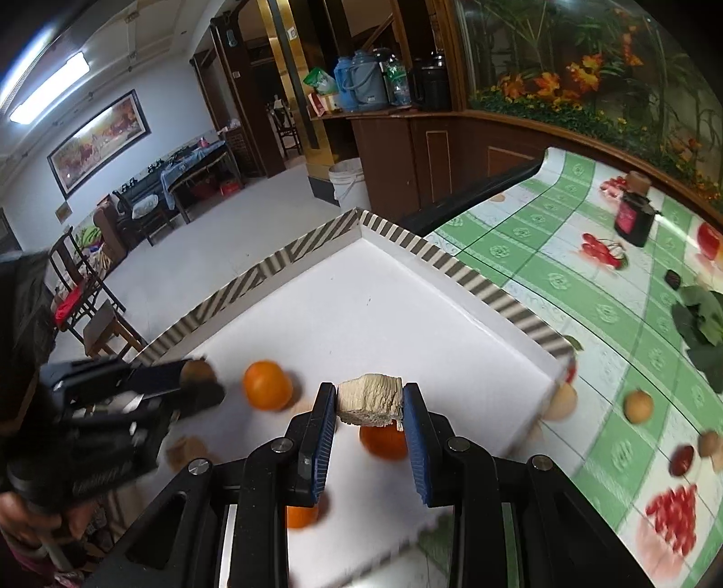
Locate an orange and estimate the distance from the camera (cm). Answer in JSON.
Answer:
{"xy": [267, 385], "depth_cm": 16.3}

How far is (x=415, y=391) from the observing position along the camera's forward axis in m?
0.111

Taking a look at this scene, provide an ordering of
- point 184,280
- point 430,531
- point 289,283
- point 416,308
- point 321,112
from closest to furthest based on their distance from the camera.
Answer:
point 430,531
point 416,308
point 289,283
point 321,112
point 184,280

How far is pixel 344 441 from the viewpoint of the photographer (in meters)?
0.162

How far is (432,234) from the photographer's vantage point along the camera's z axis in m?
0.282

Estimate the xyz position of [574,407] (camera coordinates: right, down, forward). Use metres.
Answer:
(0.143, 0.058, 0.144)

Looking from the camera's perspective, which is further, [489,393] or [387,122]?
[387,122]

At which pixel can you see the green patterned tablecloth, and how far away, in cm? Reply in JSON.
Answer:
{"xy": [542, 253], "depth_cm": 24.1}

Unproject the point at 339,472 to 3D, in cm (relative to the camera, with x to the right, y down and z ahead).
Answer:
(-1.4, 9.0, 15.0)

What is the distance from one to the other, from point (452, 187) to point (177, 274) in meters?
2.230

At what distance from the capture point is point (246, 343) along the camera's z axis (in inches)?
8.66

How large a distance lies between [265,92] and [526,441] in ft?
16.078

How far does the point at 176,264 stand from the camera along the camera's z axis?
7.104ft

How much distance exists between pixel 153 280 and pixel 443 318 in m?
2.865

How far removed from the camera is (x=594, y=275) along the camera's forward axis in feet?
0.685

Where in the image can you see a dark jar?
(633,217)

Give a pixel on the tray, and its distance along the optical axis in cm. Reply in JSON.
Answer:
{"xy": [384, 299], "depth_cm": 22.6}

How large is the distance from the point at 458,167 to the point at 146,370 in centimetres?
143.6

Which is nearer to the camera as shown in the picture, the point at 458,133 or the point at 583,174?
the point at 583,174

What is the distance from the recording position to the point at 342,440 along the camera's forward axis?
6.38 inches

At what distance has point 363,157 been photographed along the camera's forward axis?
1405 mm
